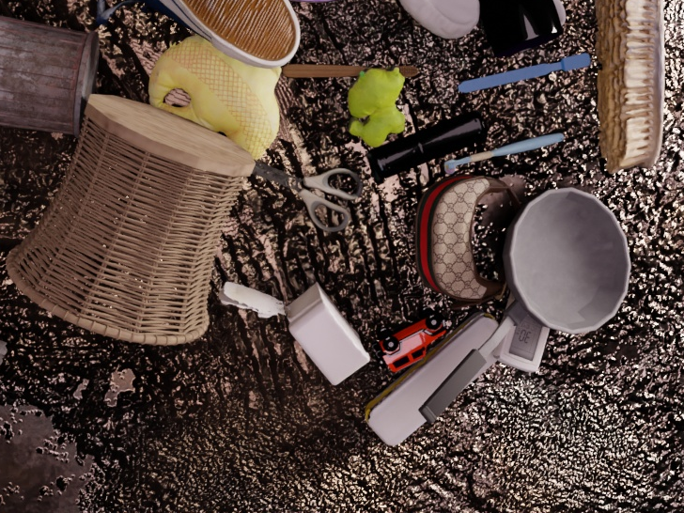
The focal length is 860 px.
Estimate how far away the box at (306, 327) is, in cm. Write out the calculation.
Endpoints: (227, 281), (352, 374)
Real span ≈ 18.6 cm
Span in the image = √((352 − 227)² + (374 − 281)²) = 156 px
Distance from the camera = focal length × real span / span in the image = 860 × 18.6 / 156 = 102.5 cm
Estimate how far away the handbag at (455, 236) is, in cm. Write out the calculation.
Endpoints: (467, 175), (467, 303)
Real span ≈ 15.9 cm
Span in the image = 303 − 175 = 128 px
Distance from the camera = focal length × real span / span in the image = 860 × 15.9 / 128 = 106.8 cm
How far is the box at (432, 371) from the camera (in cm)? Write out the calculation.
Endpoints: (374, 432), (497, 322)
Real span ≈ 21.0 cm
Span in the image = √((497 − 374)² + (432 − 322)²) = 165 px
Distance from the camera = focal length × real span / span in the image = 860 × 21.0 / 165 = 109.5 cm
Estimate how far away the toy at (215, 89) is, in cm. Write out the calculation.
Endpoints: (156, 61), (279, 125)
Real span ≈ 16.4 cm
Span in the image = √((279 − 156)² + (125 − 61)²) = 139 px
Distance from the camera = focal length × real span / span in the image = 860 × 16.4 / 139 = 101.5 cm
